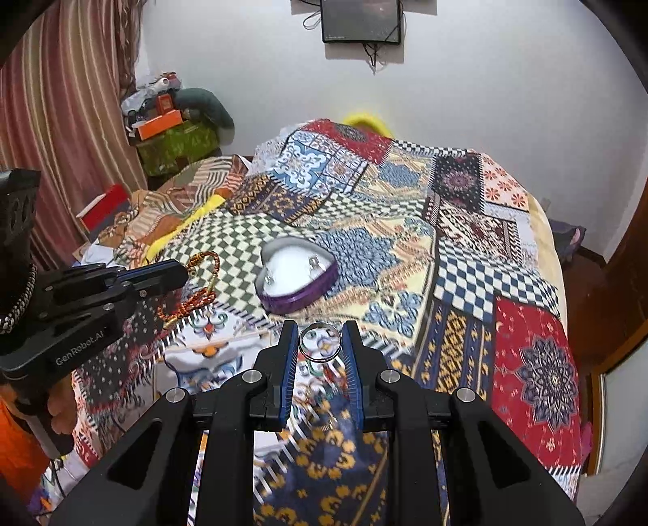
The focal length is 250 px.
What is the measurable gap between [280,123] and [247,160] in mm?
646

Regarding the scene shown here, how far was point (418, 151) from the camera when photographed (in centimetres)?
66.0

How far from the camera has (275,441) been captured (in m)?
0.151

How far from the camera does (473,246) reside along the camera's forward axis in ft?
1.128

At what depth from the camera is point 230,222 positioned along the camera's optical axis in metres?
0.412

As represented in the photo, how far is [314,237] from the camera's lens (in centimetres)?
36.9

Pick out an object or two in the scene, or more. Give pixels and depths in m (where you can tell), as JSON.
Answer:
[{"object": "striped curtain", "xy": [60, 121]}, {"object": "bedspread", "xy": [465, 283], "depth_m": 0.258}, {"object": "dark screen", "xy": [360, 20]}, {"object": "thin silver ring", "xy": [319, 342]}, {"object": "purple heart-shaped tin", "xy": [297, 277], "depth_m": 0.285}]

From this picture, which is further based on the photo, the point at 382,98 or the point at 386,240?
the point at 382,98

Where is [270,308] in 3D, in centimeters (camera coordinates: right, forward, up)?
(-5.3, 28.8, -4.8)

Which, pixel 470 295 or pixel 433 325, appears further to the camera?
pixel 470 295

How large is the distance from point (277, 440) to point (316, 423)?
0.033m

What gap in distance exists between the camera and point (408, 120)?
111.8 centimetres

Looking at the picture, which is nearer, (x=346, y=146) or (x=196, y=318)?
(x=196, y=318)

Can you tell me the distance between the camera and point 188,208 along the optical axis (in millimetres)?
877

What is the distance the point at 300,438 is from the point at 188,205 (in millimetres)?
962

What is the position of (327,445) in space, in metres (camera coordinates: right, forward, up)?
(0.009, 0.148, -0.128)

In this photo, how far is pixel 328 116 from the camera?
4.136ft

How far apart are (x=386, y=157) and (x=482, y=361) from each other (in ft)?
1.985
